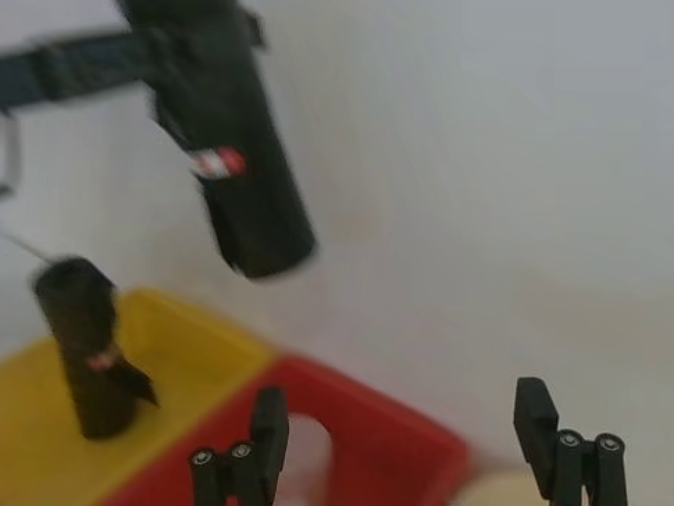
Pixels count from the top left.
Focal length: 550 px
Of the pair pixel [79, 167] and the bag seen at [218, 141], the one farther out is pixel [79, 167].
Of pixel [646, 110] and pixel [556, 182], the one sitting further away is pixel [556, 182].
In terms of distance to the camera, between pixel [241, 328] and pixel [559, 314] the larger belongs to pixel [241, 328].
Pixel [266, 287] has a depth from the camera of 48 cm.
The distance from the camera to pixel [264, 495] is 14 cm.
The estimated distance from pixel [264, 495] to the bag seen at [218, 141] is 16 cm.
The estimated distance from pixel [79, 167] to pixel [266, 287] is 25 cm.
